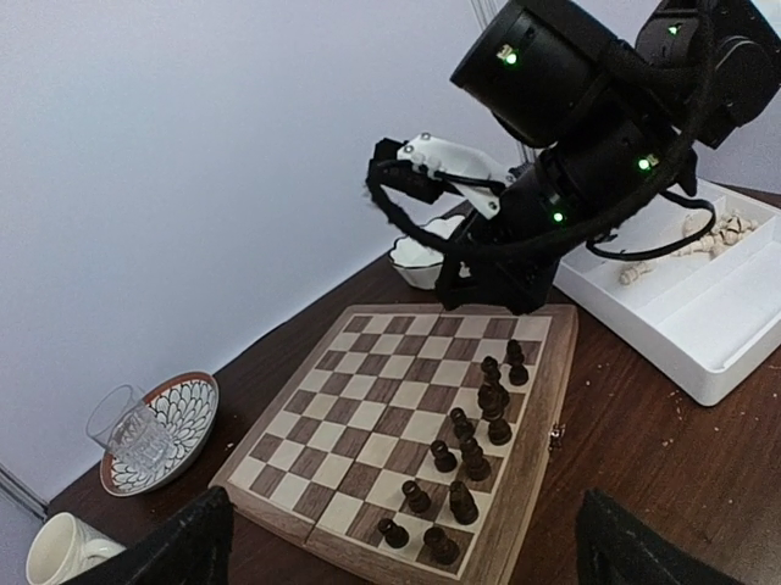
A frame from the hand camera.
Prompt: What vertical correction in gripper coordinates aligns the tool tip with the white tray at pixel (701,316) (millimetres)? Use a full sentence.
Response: The up/down offset of the white tray at pixel (701,316) from the tool axis, in the gripper's own frame, is 55 millimeters down.

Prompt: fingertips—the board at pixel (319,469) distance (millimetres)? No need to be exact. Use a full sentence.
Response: The distance from the fingertips to the board is 257 millimeters.

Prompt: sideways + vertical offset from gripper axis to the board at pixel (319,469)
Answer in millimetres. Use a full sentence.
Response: Aligning the claw with the board at pixel (319,469) in the gripper's own frame takes 73 millimeters left and 174 millimeters down.

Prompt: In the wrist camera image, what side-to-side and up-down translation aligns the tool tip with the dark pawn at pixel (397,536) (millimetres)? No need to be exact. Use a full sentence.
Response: To center the dark pawn at pixel (397,536) on the tool axis, the gripper moves 5 millimeters left and 152 millimeters down.

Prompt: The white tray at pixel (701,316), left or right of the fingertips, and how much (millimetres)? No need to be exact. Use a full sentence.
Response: Measured sideways from the fingers, the position of the white tray is 280 millimeters right.

